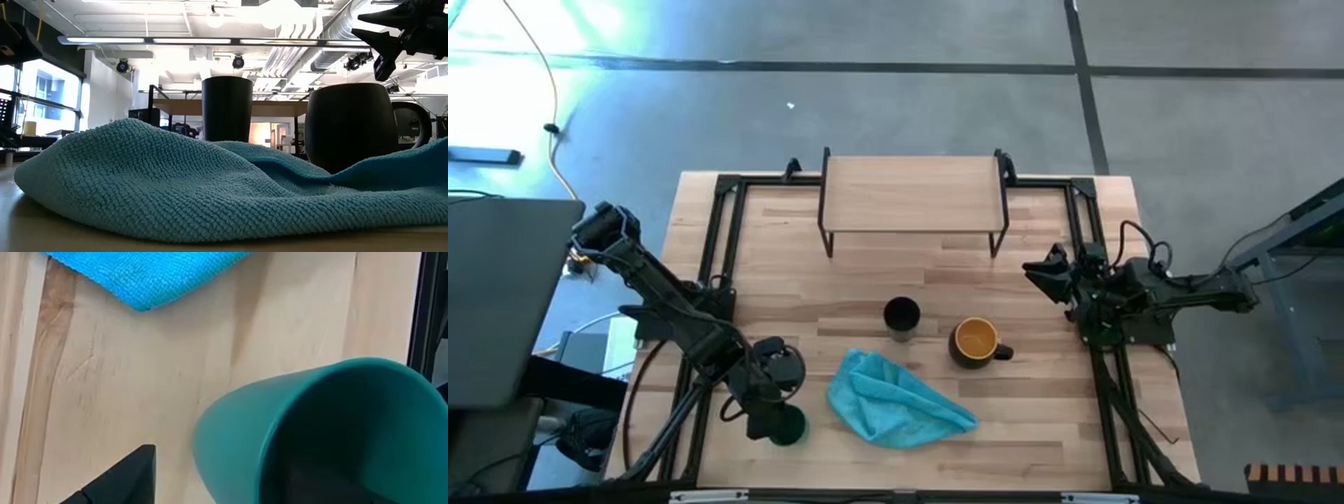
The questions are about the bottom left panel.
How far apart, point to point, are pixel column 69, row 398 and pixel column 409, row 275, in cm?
23.6 cm.

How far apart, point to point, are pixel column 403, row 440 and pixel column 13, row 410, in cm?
17.1 cm.

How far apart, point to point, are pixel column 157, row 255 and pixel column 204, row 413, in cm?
8.4 cm.

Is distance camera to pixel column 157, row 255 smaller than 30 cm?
Yes.

